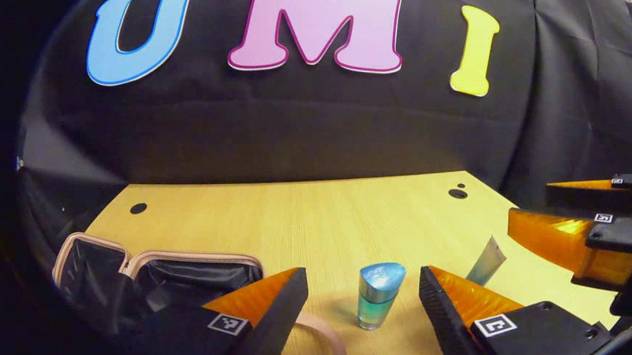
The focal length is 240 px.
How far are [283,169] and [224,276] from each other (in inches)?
13.45

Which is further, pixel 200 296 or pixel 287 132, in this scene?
pixel 287 132

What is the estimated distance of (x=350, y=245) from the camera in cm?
39.6

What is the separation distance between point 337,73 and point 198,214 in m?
0.456

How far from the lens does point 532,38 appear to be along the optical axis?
14.33 inches

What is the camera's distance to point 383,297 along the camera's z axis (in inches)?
6.61

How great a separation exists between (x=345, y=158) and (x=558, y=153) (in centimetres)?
73.8

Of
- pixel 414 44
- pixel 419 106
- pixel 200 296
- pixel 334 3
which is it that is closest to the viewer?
pixel 200 296

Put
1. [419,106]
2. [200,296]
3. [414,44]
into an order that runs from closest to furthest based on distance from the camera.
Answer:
[200,296], [414,44], [419,106]

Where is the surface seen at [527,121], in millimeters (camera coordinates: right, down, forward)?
(735, -223, 549)

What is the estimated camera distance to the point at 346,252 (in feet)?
1.249

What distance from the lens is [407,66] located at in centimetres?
42.6

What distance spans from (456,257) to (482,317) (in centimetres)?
34.0

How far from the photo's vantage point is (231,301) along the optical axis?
10.0 centimetres

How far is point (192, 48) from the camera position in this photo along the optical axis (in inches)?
13.66

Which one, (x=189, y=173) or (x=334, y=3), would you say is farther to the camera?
(x=189, y=173)

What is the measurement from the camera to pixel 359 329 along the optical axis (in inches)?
9.40

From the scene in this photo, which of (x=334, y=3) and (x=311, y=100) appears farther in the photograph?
(x=311, y=100)

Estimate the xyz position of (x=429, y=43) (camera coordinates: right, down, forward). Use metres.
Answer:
(0.236, -0.343, 0.392)

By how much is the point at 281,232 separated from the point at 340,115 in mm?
302

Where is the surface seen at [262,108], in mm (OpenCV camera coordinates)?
(-118, -161, 460)

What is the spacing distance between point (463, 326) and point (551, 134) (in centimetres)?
86.4

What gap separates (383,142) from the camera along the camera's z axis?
1.799 feet
